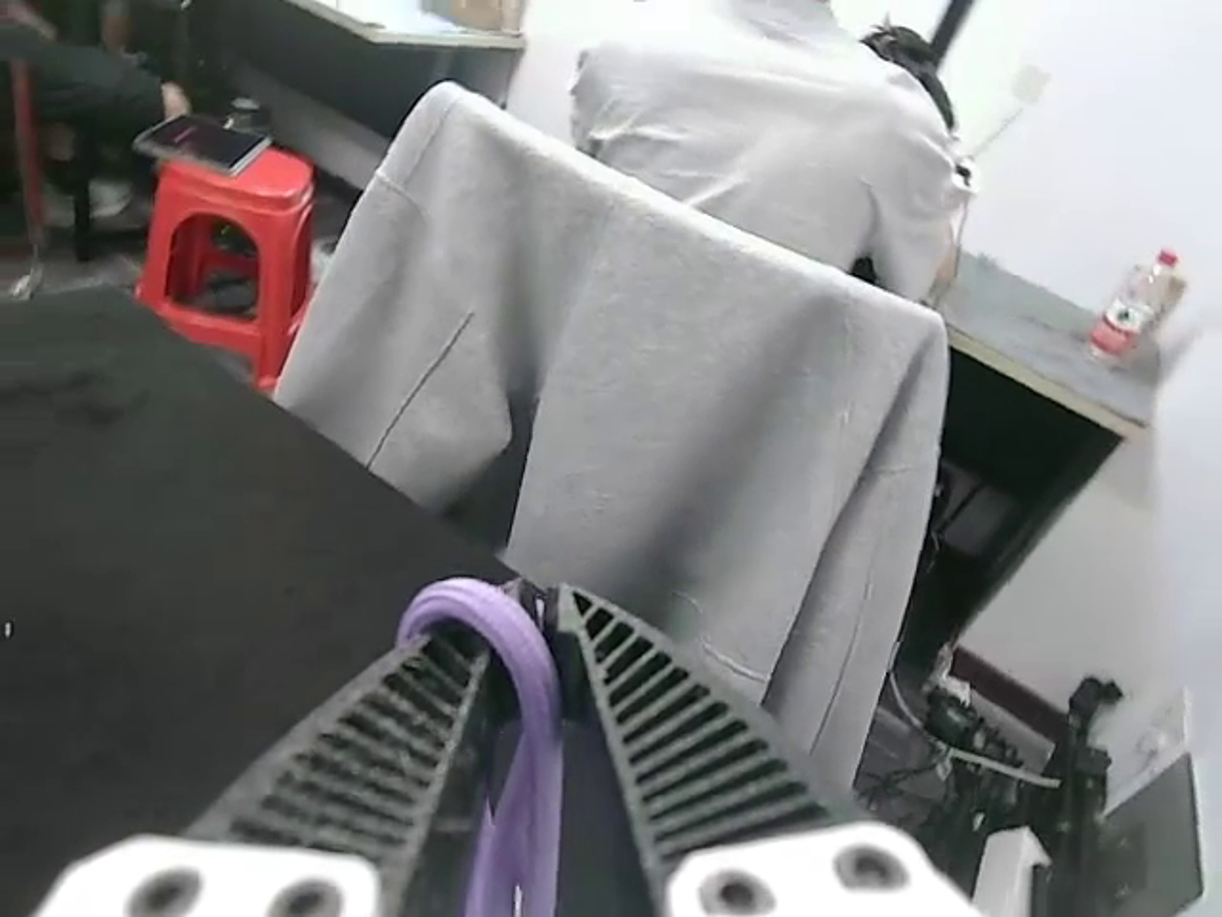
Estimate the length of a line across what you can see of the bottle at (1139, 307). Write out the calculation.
True span ≈ 7.8 cm
Edge pixels: (1118, 293), (1156, 319)
Span in pixels = √((1156 - 1118)² + (319 - 293)²) = 46 px
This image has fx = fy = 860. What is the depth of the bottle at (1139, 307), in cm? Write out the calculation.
Distance from the camera = focal length · true span / span in pixels = 860 · 7.8 / 46 = 145.8 cm
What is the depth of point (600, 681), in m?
0.103
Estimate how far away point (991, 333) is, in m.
1.418
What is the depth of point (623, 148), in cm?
84.4
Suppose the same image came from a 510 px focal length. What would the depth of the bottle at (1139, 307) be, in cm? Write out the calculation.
Distance from the camera = focal length · true span / span in pixels = 510 · 7.8 / 46 = 86.5 cm
